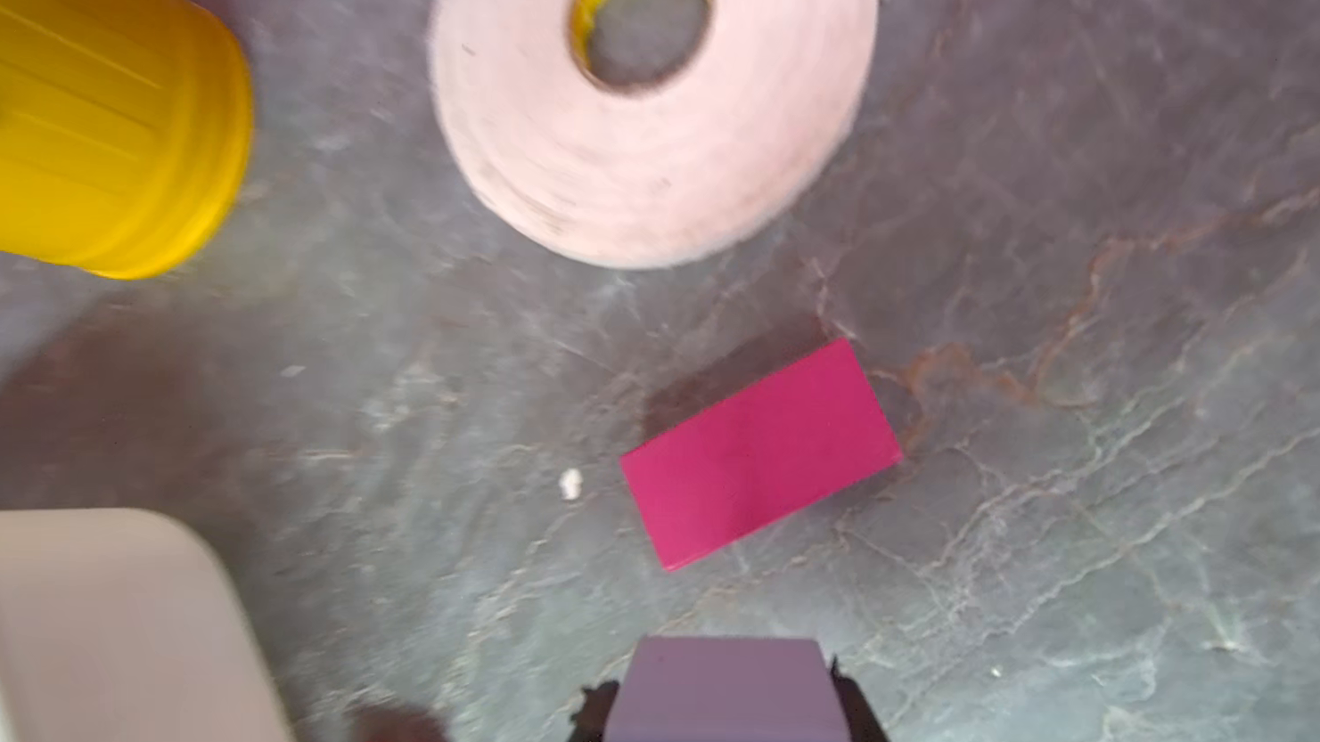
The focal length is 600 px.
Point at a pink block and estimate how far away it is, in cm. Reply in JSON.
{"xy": [799, 434], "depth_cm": 13.6}
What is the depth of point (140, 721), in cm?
13.3
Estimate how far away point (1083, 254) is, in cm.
14.0
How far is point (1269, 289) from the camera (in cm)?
13.1
